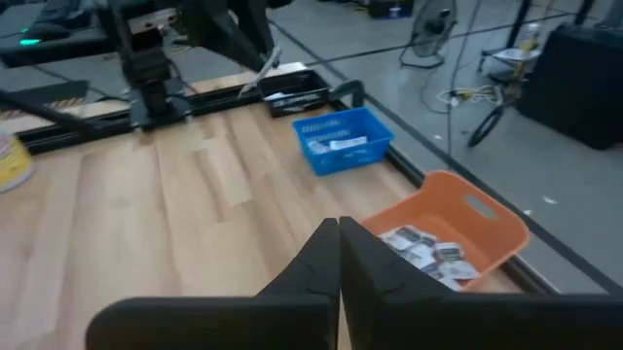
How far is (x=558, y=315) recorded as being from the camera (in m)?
0.035

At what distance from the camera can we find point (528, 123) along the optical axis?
2201 millimetres

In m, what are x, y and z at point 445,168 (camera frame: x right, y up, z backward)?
(0.808, 0.050, -1.857)

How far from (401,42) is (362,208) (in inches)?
138.35

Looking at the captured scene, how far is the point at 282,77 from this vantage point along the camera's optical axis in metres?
0.766

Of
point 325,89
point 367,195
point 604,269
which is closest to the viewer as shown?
point 367,195

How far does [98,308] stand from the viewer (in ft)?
1.248

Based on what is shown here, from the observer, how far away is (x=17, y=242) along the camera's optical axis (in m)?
0.457

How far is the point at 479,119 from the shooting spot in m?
2.272

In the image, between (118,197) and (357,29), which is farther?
(357,29)

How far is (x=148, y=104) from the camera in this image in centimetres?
66.7

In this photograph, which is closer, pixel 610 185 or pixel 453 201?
pixel 453 201

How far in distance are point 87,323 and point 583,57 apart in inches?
102.74

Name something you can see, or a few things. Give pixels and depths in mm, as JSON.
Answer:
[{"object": "blue bin", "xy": [340, 139], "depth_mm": 632}]

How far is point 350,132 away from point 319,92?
0.136 meters

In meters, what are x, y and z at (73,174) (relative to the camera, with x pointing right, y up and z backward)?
(-0.431, 0.005, -0.572)

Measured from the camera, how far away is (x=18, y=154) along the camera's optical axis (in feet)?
1.796

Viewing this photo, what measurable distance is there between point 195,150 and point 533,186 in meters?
1.850
